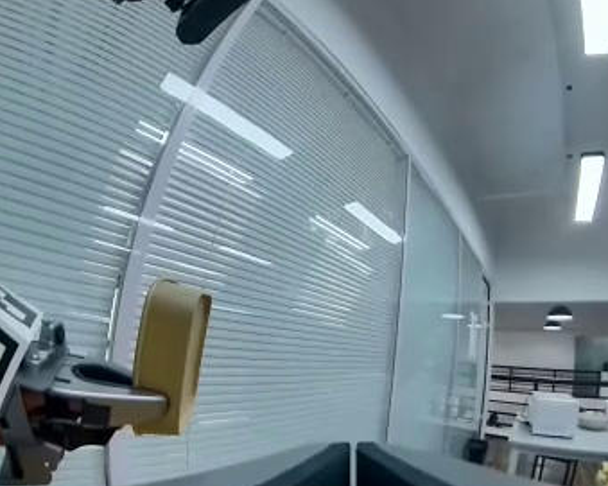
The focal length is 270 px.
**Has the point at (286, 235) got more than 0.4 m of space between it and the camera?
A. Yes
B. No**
A

